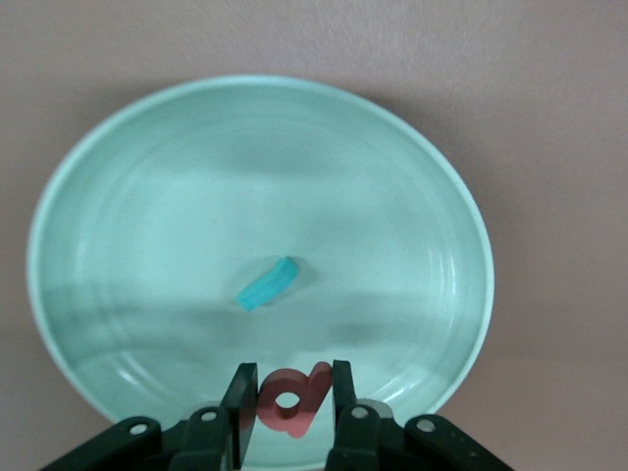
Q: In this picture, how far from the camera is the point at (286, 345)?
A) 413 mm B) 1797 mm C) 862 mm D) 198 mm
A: D
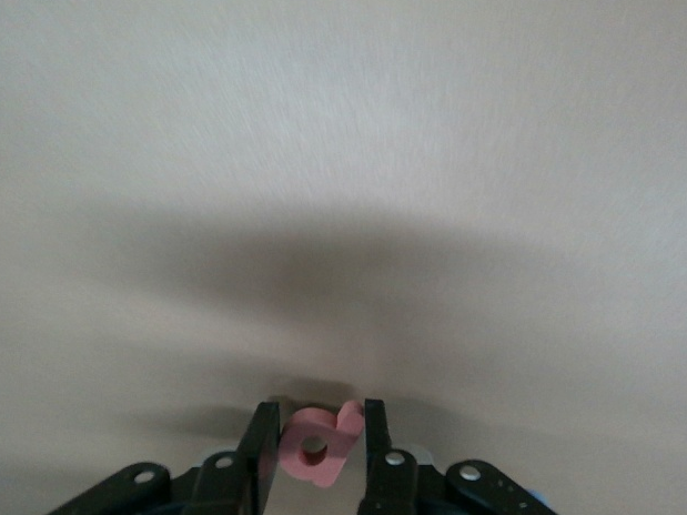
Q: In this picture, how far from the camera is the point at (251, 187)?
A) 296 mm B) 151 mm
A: B
